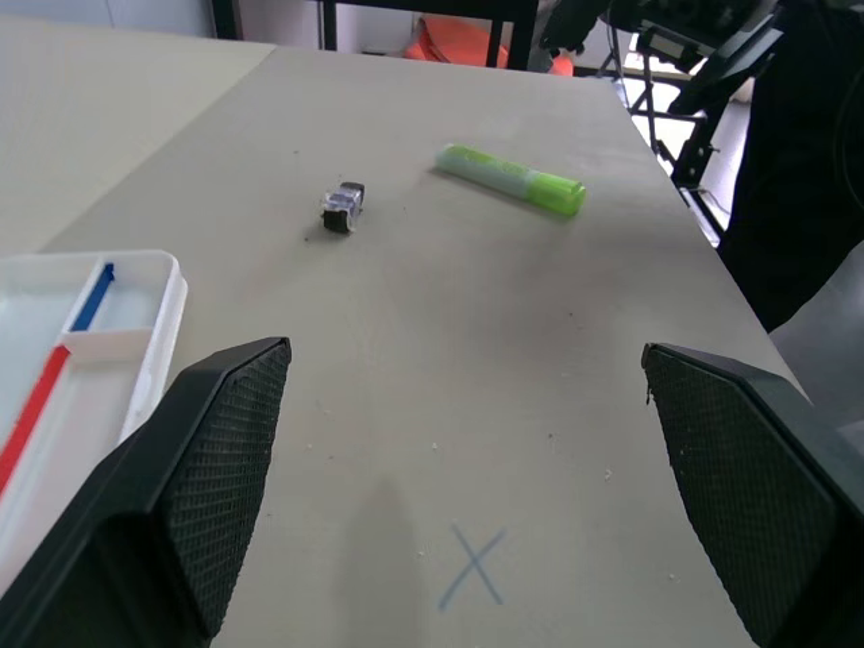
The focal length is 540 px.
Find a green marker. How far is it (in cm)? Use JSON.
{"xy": [544, 189], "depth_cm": 36.1}
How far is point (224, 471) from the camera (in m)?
0.071
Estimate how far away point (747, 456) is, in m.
0.071
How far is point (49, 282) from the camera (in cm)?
24.5
